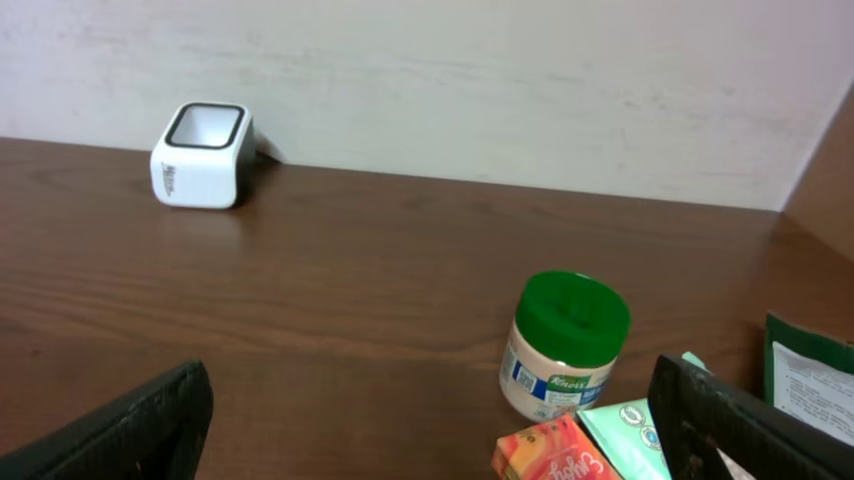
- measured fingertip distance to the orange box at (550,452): 17.7 cm
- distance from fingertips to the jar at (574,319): 18.3 cm
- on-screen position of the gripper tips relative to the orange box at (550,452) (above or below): Above
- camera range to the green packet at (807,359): 33.7 cm
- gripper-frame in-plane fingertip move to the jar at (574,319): Right by 8.8 cm, down by 7.8 cm
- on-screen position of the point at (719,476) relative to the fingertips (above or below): Below
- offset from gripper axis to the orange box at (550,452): Right by 6.9 cm, down by 13.3 cm
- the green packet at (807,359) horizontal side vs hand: Right
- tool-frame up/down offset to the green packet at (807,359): Down by 15.5 cm
